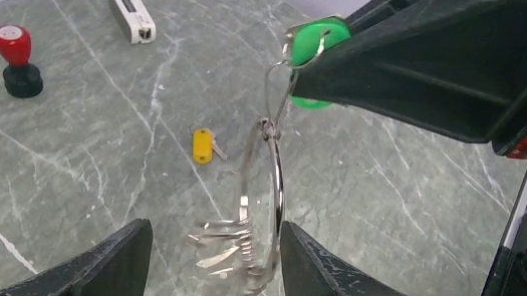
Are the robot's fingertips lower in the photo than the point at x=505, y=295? No
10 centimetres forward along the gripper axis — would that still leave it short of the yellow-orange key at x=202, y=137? Yes
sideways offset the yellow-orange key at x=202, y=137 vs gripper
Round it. Left 4 centimetres
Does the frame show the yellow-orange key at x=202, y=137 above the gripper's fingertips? Yes
